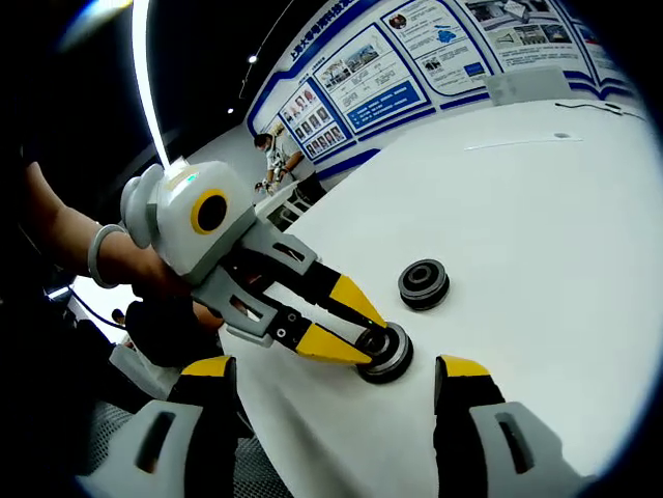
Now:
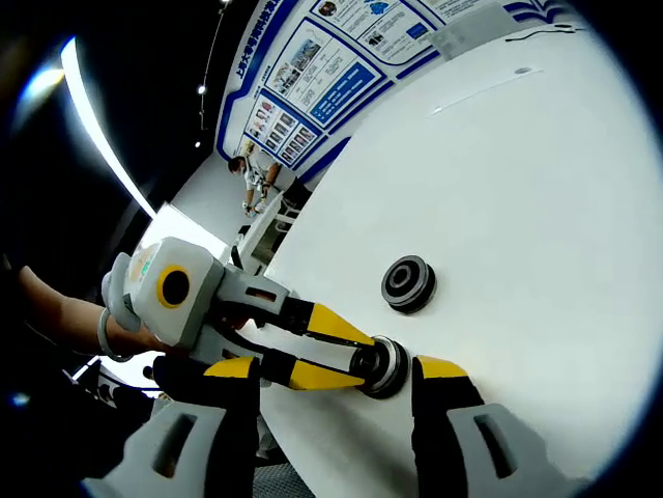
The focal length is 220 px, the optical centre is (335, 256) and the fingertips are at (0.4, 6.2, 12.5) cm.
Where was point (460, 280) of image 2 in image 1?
[473, 292]
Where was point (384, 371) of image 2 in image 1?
[390, 355]
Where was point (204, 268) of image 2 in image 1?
[243, 206]
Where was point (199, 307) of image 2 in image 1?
[221, 245]
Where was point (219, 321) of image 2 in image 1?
[231, 268]
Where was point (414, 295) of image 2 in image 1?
[429, 293]
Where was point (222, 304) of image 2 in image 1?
[243, 251]
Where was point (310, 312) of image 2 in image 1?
[335, 281]
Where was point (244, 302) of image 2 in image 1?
[269, 255]
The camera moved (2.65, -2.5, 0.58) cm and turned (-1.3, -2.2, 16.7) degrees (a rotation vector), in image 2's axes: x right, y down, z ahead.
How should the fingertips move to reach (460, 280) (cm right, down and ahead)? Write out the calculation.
Same point in image 1: (473, 292)
Lens distortion: too large to triangulate
Depth by eye ≈ 13.6 cm
Right of the camera ≈ 8.8 cm
Down from the camera ≈ 1.7 cm
Offset = (right, down, depth) - fingertips = (8.8, 1.7, 13.6) - (0.4, 6.2, 12.5) = (8.4, -4.5, 1.1) cm
Would closing now pinch that exact spot? no
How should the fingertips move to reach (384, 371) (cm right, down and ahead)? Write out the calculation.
Same point in image 1: (390, 355)
Lens distortion: too large to triangulate
Depth by eye ≈ 12.1 cm
Right of the camera ≈ 3.0 cm
Down from the camera ≈ 7.1 cm
Offset = (right, down, depth) - fingertips = (3.0, 7.1, 12.1) - (0.4, 6.2, 12.5) = (2.6, 0.9, -0.4) cm
Would closing now pinch that exact spot? maybe
